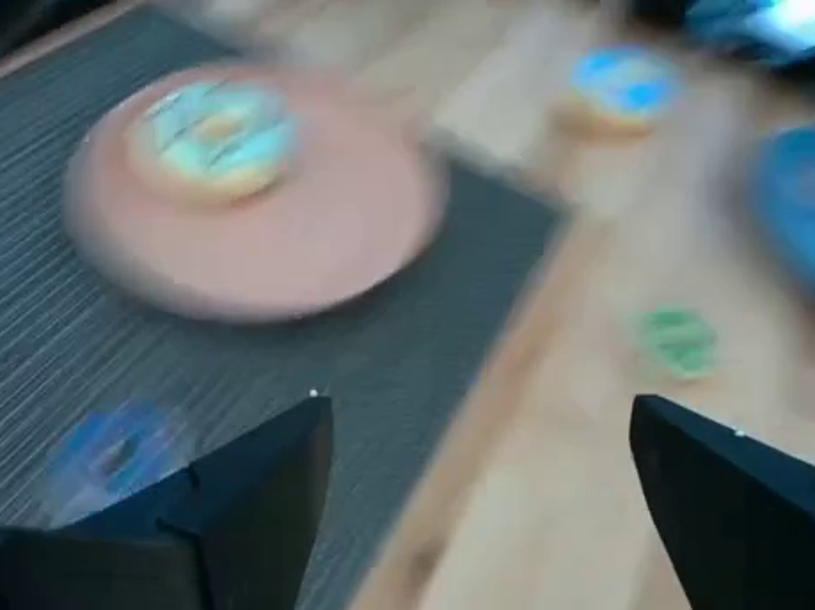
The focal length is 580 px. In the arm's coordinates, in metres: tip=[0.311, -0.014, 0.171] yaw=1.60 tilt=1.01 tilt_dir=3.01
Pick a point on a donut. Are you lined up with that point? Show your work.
Donut: at (213, 132)
Spot straight below the gripper: (360, 604)
Error right in the image ≈ -0.108 m
Error up in the image ≈ 0.233 m
Image right, in the arm's axes = (cos(yaw), sin(yaw)) = (cos(1.60), sin(1.60)) = (-0.029, 1.000)
Image up, in the arm's axes = (-sin(yaw), cos(yaw)) = (-1.000, -0.029)
Move = error right * image right + error up * image up = -0.108 * (-0.029, 1.000) + 0.233 * (-1.000, -0.029) = (-0.230, -0.115) m
New position = tip + move = (0.311, -0.014) + (-0.230, -0.115) = (0.081, -0.129) m
Distance to move = sqrt((-0.230)^2 + (-0.115)^2) = 0.257 m
Lined up (within 0.02 m)? 0.257 >= 0.02, so no
